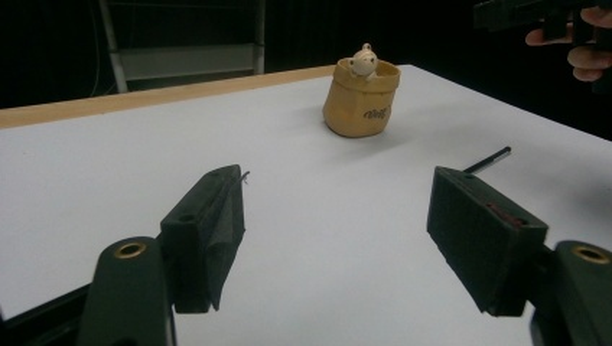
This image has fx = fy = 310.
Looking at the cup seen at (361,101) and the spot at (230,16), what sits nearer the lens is the cup seen at (361,101).
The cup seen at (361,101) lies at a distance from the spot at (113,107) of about 326 mm.
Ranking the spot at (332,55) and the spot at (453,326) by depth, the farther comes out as the spot at (332,55).
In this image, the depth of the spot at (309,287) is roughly 210 mm.
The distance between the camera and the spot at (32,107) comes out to 392 mm.
